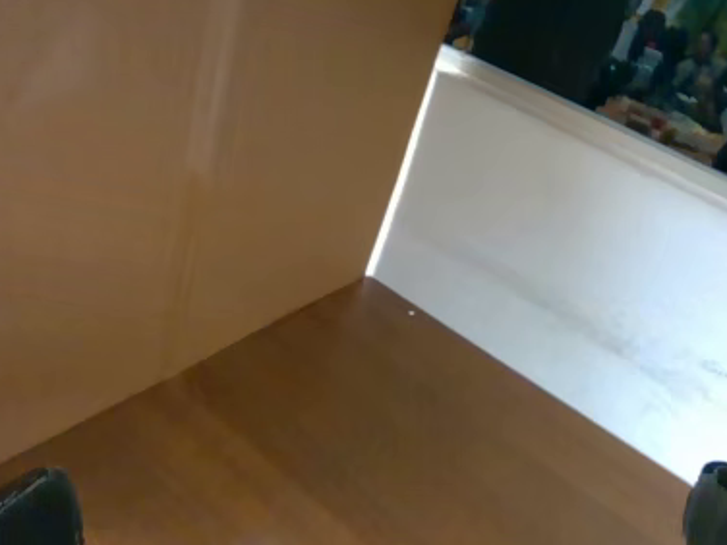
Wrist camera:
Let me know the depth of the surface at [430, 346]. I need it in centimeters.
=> Roughly 94.9 cm from the viewpoint.
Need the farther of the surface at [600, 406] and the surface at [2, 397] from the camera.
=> The more distant is the surface at [600, 406].
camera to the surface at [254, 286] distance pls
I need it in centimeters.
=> Looks like 79.8 cm.
